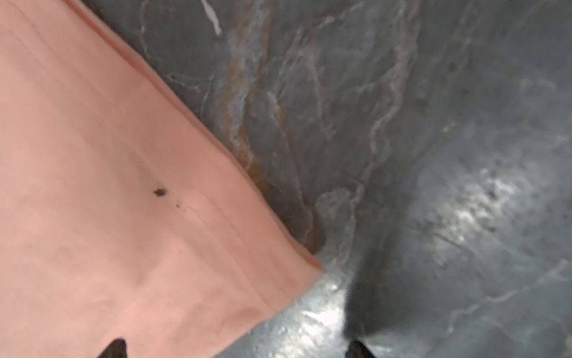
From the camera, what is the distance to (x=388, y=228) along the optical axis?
0.093m

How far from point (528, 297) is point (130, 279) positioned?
0.121m

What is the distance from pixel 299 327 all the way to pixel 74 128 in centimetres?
9.6

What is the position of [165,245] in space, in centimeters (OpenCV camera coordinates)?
(-4.2, 2.1, 10.4)

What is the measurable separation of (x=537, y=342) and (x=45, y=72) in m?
0.159

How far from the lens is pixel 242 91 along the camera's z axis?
0.086m

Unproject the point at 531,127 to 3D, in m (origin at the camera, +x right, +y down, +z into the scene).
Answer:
(0.054, -0.011, 0.081)

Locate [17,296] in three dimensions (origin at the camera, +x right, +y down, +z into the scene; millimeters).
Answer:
(-117, 48, 123)

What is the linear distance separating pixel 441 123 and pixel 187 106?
0.217 ft

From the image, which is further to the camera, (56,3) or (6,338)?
(6,338)

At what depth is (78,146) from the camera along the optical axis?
0.096 metres

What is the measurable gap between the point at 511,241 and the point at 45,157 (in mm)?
140

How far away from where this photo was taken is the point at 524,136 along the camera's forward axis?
8.2 cm

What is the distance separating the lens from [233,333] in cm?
11.1

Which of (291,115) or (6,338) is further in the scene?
(6,338)

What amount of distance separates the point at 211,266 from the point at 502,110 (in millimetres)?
87

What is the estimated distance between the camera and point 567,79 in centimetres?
7.8

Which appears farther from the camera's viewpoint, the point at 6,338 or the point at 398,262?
the point at 6,338

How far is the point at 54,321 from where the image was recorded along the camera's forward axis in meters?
0.124

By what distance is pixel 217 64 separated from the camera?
0.276 ft

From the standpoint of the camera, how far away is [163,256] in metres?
0.106
